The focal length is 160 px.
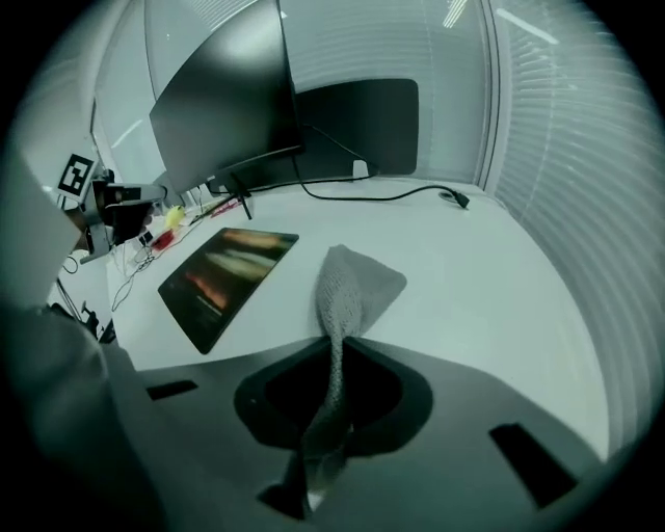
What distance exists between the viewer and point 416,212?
9.92 inches

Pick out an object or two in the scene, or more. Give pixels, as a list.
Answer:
- cloth (353, 287)

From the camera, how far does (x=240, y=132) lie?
0.805 feet

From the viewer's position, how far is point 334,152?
14.55 inches

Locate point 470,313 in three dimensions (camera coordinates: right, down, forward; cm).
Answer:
(12.9, 4.9, 11.8)

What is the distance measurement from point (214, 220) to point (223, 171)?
14.9 cm

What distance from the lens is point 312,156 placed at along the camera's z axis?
15.49 inches

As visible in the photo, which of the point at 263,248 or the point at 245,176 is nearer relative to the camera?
the point at 263,248

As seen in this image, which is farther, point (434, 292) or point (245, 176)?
point (245, 176)

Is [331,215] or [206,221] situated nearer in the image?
[331,215]

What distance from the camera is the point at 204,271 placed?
0.220 m

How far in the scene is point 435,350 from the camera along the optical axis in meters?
0.104

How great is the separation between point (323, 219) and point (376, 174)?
0.239 meters

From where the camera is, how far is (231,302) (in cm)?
16.7

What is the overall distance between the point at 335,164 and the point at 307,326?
1.381ft

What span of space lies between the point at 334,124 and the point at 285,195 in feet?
0.754

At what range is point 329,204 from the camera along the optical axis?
320 millimetres

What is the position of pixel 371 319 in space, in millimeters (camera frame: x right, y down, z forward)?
(33, 52, 135)
